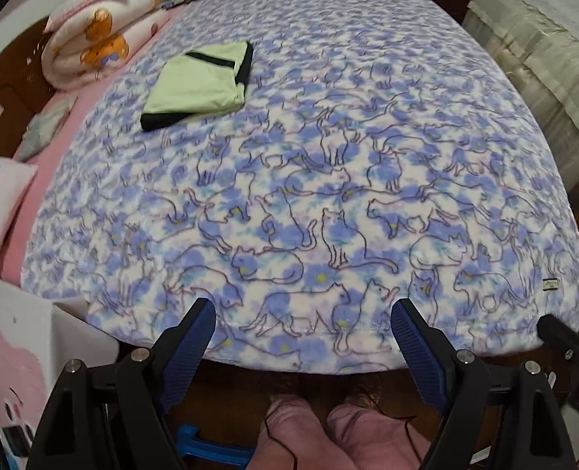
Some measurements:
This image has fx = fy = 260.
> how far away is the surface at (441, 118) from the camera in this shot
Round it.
About 49cm.
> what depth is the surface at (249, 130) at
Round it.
About 51cm.
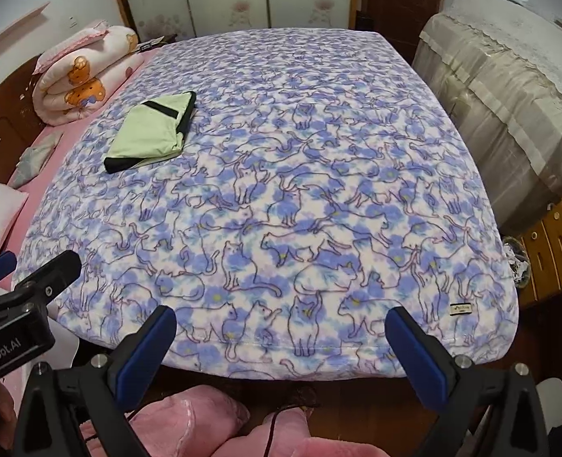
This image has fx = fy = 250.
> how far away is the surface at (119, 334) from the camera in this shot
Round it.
About 40cm.
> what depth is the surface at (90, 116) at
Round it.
About 90cm.
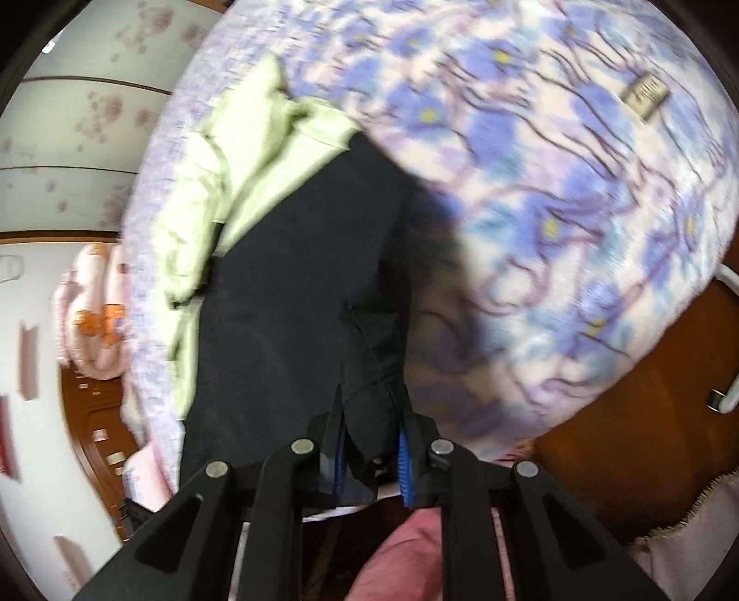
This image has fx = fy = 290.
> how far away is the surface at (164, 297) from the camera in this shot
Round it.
About 47cm.
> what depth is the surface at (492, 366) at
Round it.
About 15cm.
